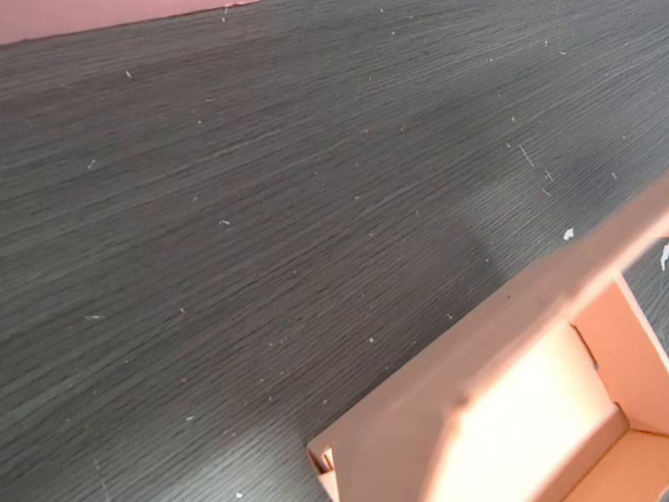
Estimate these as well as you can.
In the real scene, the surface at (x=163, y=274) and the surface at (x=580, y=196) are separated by 0.276m, point to point.
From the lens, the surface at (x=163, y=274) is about 0.190m away.
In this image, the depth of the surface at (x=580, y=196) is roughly 0.316m.
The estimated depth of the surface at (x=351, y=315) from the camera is 0.218m.
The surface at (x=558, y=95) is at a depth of 0.338m.
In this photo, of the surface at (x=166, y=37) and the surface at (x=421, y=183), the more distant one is the surface at (x=421, y=183).
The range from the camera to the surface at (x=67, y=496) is 0.157m.
